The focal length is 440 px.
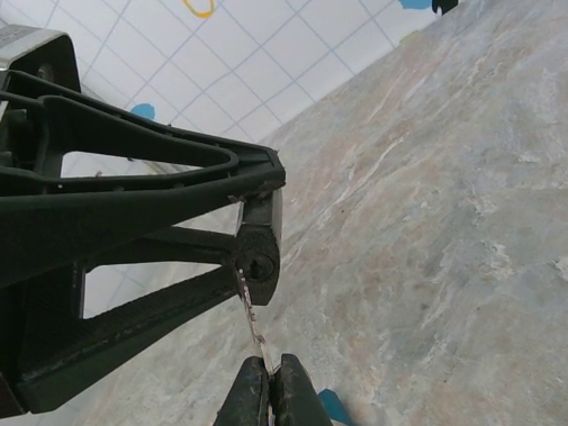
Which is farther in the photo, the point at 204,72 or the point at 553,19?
the point at 204,72

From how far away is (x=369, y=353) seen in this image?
0.28m

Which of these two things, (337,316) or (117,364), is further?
(337,316)

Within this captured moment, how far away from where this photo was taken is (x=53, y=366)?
10.7 centimetres

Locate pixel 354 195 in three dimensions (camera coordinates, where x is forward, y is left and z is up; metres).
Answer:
(0.412, -0.065, 0.017)

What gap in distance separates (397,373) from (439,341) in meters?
0.03

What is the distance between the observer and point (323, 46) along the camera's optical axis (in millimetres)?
627

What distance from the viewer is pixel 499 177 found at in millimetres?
293

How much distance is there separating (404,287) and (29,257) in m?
0.25

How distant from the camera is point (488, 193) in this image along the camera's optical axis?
0.956 ft

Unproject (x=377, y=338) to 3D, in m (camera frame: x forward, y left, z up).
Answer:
(0.283, -0.059, -0.081)

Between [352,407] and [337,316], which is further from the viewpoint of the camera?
[337,316]

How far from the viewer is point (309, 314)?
0.35 metres

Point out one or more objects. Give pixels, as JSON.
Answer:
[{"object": "key", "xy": [262, 344]}]

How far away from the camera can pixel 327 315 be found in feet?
1.09

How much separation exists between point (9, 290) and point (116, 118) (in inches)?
2.07

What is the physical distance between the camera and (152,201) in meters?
0.10

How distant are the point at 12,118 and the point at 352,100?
0.49m
